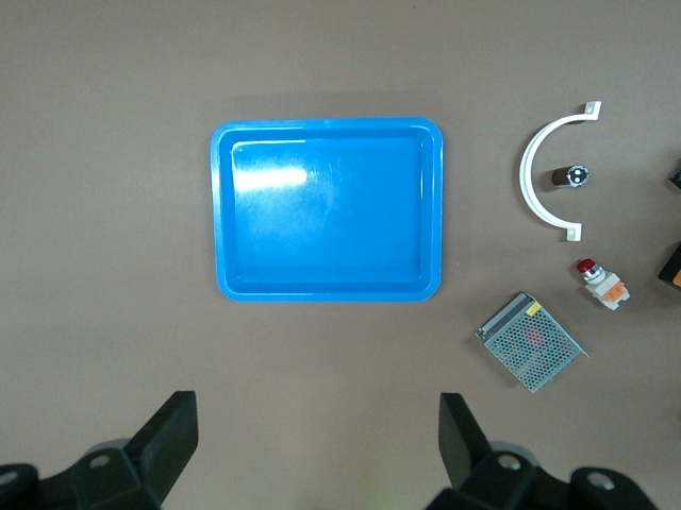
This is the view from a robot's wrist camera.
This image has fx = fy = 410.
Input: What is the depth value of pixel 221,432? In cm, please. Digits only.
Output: 68.2
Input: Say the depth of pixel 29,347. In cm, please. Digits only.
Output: 67.3
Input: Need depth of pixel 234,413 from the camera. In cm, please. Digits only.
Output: 67.6
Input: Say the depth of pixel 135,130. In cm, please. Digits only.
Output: 61.9
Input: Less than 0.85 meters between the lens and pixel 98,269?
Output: yes
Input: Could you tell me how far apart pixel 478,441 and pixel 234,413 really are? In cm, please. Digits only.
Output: 63.4
